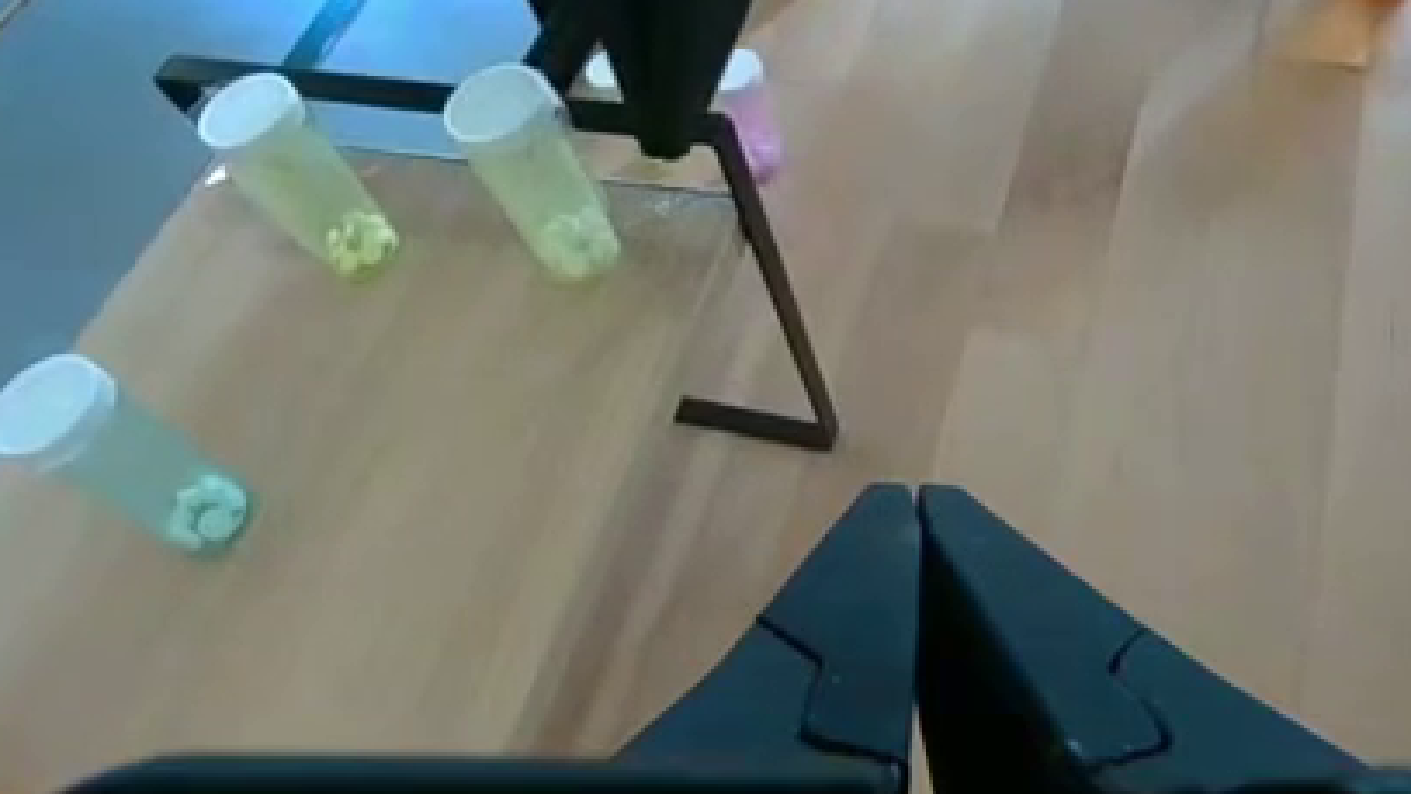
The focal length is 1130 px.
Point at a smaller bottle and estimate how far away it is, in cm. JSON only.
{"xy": [74, 428], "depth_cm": 24.8}
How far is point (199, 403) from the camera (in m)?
0.321
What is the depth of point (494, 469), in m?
0.290
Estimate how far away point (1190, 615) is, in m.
0.382
